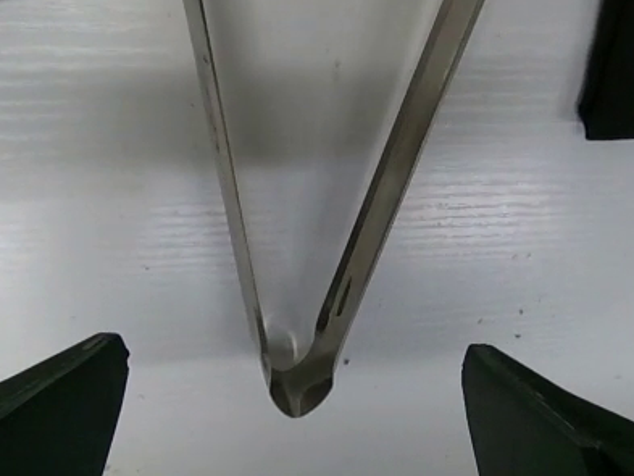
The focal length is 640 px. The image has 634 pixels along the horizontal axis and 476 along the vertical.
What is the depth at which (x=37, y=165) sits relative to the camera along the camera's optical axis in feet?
0.587

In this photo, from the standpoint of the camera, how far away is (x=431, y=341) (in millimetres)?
228

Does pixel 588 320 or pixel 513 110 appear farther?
pixel 588 320

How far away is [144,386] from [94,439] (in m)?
0.088

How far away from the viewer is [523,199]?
20.9 centimetres

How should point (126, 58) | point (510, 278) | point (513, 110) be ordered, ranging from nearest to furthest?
1. point (126, 58)
2. point (513, 110)
3. point (510, 278)

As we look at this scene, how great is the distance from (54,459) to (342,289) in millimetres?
117

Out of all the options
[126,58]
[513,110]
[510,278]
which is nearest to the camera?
[126,58]

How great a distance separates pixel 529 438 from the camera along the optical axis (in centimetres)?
10.1

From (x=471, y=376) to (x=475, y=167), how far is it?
8.1 centimetres

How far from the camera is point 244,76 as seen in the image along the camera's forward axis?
0.178m

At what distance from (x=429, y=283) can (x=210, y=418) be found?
9.3 cm

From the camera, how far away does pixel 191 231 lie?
0.640ft

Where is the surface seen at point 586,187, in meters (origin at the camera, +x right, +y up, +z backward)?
(0.089, 0.016, -0.211)

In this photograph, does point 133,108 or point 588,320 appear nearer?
point 133,108

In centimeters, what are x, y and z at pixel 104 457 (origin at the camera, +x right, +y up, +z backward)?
(-4.7, -4.9, -13.7)

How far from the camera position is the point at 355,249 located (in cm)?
20.5

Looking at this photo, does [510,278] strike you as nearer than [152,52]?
No

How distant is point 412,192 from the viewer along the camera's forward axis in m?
0.201

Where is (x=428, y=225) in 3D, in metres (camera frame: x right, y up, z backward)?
(0.036, 0.004, -0.207)

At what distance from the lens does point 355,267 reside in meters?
0.208

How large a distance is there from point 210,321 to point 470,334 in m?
0.094

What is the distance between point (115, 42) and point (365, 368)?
0.444 feet
